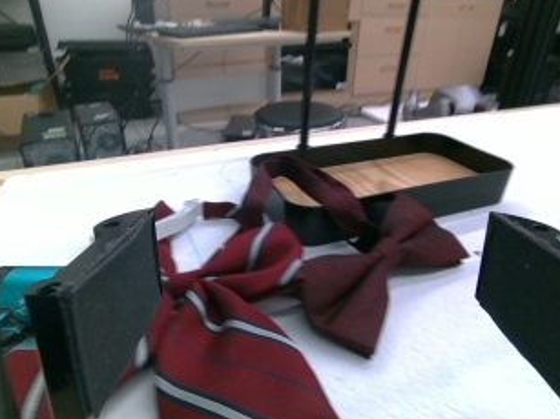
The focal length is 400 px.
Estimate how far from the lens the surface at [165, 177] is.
Depth: 0.36 m.

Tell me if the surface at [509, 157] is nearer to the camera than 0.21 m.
no

